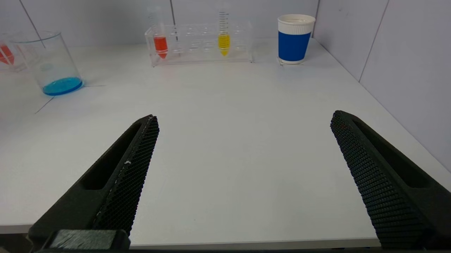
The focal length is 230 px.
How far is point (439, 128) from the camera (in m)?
0.276
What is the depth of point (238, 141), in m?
0.319
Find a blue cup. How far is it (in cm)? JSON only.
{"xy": [295, 23], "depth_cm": 50.1}
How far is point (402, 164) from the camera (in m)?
0.084
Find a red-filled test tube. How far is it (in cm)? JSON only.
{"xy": [159, 39], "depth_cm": 51.5}
